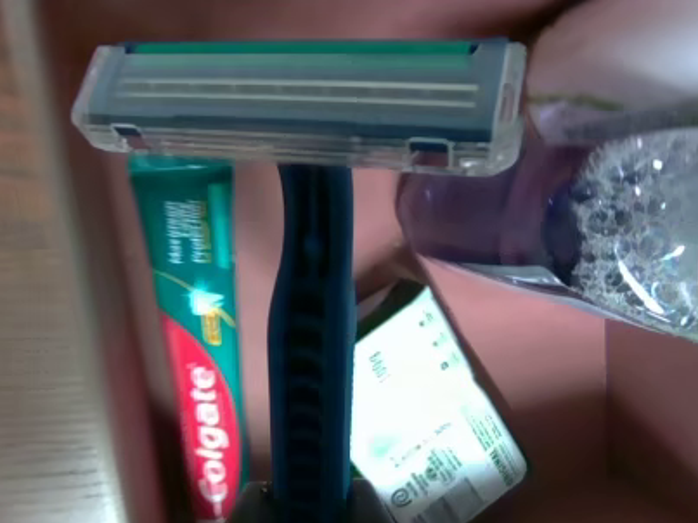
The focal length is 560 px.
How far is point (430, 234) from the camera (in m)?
0.19
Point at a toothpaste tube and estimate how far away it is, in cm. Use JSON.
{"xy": [180, 184], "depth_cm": 18.0}
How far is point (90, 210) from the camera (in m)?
0.18
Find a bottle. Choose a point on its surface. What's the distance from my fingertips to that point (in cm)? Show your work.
Where the fingertips would meet: pixel (290, 512), depth ≈ 9.5 cm
Bottle: pixel (665, 225), depth ≈ 11.0 cm
Ahead = object depth − fingertip depth = 11.0 − 9.5 = 1.5 cm
Right of the fingertips ≈ 7.4 cm
Down from the fingertips ≈ -5.1 cm
Straight-line distance = √(ahead² + right² + down²) = √(1.5² + 7.4² + (-5.1)²) = 9.1 cm
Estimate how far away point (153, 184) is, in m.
0.18
